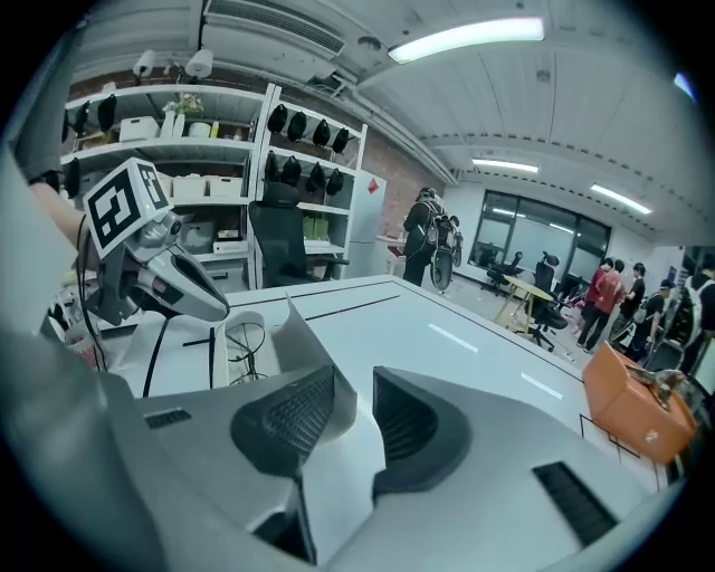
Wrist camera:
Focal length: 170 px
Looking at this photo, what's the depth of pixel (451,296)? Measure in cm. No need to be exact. 299 cm
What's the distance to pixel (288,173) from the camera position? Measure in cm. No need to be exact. 116 cm
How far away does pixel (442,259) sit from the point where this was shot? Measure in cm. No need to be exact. 174 cm
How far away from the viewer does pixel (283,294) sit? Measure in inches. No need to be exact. 12 in
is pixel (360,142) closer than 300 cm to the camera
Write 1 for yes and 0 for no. 1
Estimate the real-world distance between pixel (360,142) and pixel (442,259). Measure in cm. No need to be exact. 155 cm
